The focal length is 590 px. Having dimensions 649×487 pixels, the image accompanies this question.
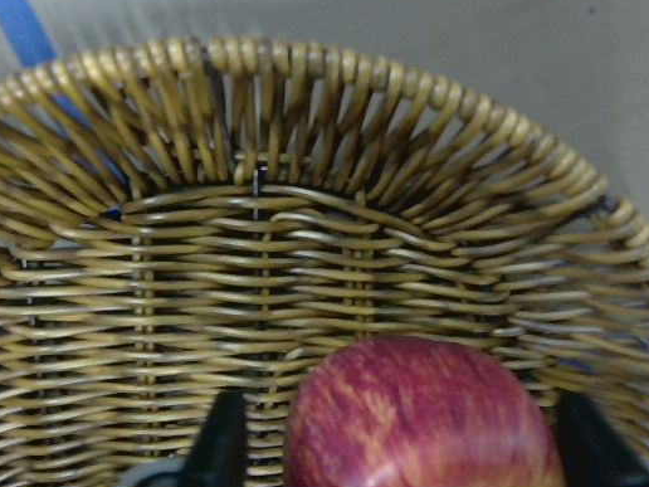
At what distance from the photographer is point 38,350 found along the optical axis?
0.175 metres

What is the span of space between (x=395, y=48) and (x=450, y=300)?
0.075 meters

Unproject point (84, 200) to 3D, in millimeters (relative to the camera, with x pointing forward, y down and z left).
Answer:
(160, -12, 64)

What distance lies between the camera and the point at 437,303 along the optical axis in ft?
0.575

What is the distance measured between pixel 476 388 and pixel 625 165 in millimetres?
90

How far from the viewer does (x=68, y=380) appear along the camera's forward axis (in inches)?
7.06

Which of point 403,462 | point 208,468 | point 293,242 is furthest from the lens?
point 293,242

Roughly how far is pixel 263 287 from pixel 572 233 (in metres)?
0.086

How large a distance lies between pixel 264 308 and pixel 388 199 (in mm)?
49

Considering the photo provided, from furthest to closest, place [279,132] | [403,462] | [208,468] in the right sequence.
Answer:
[279,132] > [403,462] > [208,468]

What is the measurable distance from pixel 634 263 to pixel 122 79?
12.4 cm

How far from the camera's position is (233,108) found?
0.136m

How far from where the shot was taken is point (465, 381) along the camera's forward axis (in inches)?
5.08

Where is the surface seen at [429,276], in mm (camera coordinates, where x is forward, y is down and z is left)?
(174, 10, -31)

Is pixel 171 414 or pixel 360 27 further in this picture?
pixel 171 414

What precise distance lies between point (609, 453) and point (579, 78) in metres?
0.103

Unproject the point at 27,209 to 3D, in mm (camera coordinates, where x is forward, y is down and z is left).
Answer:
(152, -9, 76)

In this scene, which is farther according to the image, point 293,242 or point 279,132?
point 293,242

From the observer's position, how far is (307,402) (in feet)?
0.455

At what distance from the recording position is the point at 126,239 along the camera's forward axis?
17.3cm

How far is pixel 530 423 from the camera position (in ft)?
0.409

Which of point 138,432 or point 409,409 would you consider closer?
point 409,409

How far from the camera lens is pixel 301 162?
0.157m
